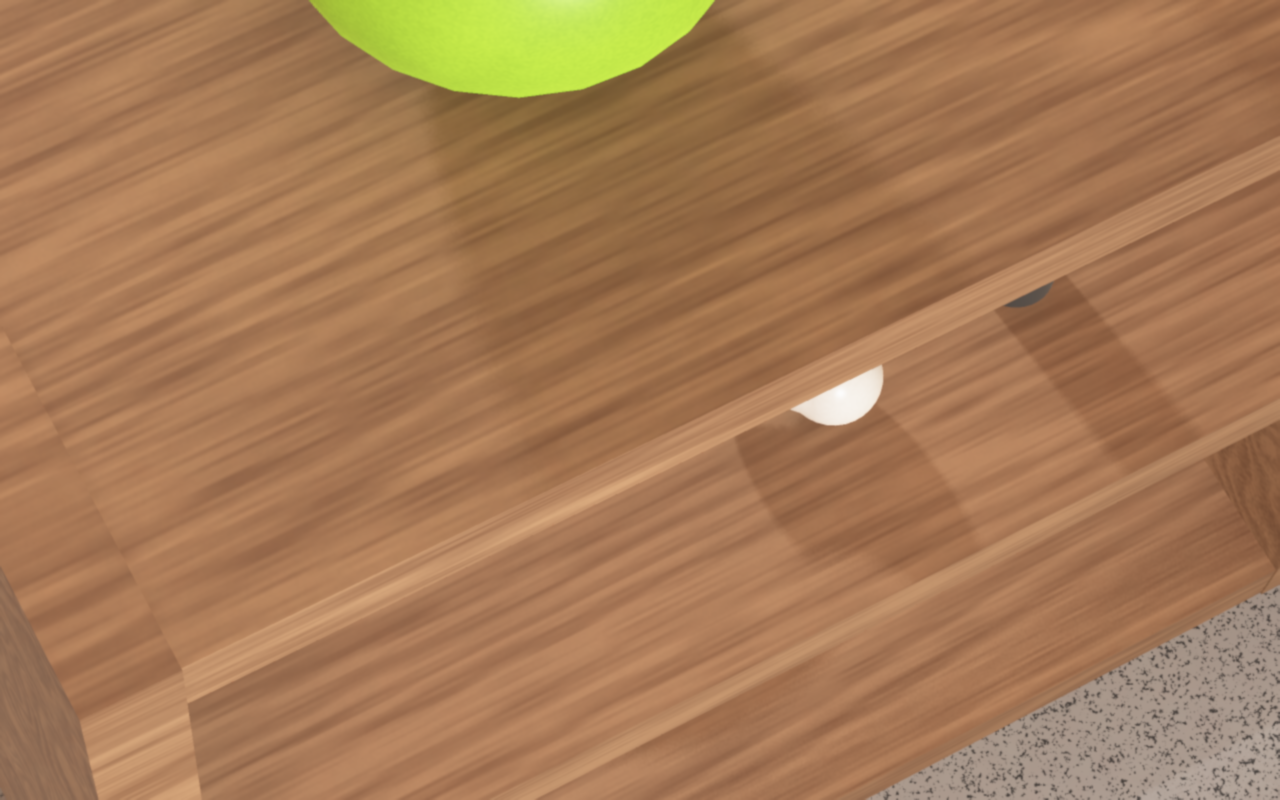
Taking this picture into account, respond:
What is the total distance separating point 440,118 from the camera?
0.55m

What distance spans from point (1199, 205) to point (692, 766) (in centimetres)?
30.0

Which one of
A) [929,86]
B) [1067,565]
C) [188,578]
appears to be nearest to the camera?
[188,578]

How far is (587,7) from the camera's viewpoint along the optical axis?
0.51m

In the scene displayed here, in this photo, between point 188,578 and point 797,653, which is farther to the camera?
point 797,653

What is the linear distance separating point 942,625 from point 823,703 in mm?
36

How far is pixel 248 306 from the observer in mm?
536

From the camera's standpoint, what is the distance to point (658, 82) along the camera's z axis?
1.825ft

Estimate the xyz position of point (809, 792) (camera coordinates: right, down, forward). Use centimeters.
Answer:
(4.1, 9.4, 83.5)

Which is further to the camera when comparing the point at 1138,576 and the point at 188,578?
the point at 1138,576

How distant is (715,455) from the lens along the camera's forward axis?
0.70m

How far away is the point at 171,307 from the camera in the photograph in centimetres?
53.5

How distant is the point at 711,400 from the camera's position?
0.54 m

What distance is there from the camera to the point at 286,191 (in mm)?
544

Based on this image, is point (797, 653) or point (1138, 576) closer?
point (797, 653)

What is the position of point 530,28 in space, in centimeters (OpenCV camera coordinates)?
(-1.6, -5.4, 50.6)

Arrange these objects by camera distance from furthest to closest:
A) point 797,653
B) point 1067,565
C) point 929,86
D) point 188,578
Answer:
point 1067,565, point 797,653, point 929,86, point 188,578

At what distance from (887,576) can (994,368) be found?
2.02 inches

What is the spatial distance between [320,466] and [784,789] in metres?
0.33

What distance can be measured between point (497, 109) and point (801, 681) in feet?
1.05

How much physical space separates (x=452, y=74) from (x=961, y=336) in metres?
0.22

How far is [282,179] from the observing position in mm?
545

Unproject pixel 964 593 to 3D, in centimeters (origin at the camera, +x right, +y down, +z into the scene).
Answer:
(8.0, 4.8, 85.8)
